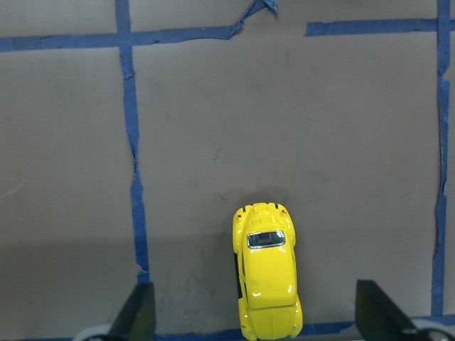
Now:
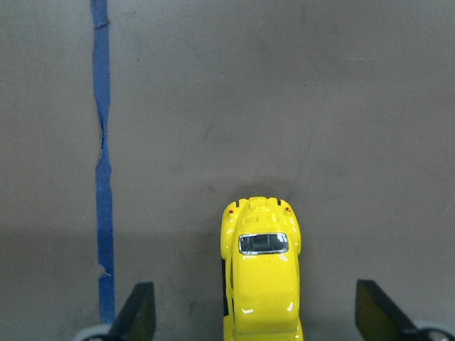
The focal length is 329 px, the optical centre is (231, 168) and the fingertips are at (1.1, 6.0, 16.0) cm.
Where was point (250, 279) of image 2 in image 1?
[258, 268]
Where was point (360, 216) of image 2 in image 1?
[341, 213]
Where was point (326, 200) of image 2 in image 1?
[314, 202]
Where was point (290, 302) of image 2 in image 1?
[289, 285]
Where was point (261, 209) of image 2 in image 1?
[262, 213]
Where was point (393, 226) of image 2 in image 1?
[369, 220]
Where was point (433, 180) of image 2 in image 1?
[397, 180]
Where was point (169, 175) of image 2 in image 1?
[189, 191]
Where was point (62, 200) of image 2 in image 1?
[106, 216]
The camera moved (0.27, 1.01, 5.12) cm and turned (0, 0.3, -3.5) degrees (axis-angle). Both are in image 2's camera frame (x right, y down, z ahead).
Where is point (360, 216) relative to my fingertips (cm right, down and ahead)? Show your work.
Same point in image 1: (341, 213)
Lens distortion: small
With the camera's turn undone = (341, 213) rotated by (0, -0.3, 3.5) degrees = (336, 219)
Shift in x = 336 - 360 = -24 px
Pixels from centre = 336 - 231 = 105 px
Depth = (focal length * move right - pixels from centre * move ahead) / shift = (329 * 0.27 - 105 * 5.12) / (-24) = (88.83 - 537.6) / (-24) = -448.77 / (-24) = 18.7 cm
Right of the camera = (x - centre x) * depth / focal length = (360 - 231) * 18.7 / 329 = 7.3 cm
Down from the camera = (y - centre y) * depth / focal length = (216 - 168) * 18.7 / 329 = 2.7 cm
From the fingertips = (right, down, depth) - fingertips = (7.3, 2.7, 18.7) - (1.1, 6.0, 16.0) = (6.2, -3.3, 2.7) cm
Between the fingers? no
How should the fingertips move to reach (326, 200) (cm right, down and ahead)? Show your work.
Same point in image 1: (314, 202)
Lens distortion: small
With the camera's turn undone = (314, 202) rotated by (0, -0.3, 3.5) degrees = (310, 207)
Shift in x = 310 - 326 = -16 px
Pixels from centre = 310 - 231 = 79 px
Depth = (focal length * move right - pixels from centre * move ahead) / shift = (329 * 0.27 - 79 * 5.12) / (-16) = (88.83 - 404.48) / (-16) = -315.65 / (-16) = 19.7 cm
Right of the camera = (x - centre x) * depth / focal length = (326 - 231) * 19.7 / 329 = 5.7 cm
Down from the camera = (y - centre y) * depth / focal length = (200 - 168) * 19.7 / 329 = 1.9 cm
From the fingertips = (right, down, depth) - fingertips = (5.7, 1.9, 19.7) - (1.1, 6.0, 16.0) = (4.6, -4.1, 3.7) cm
Between the fingers? no
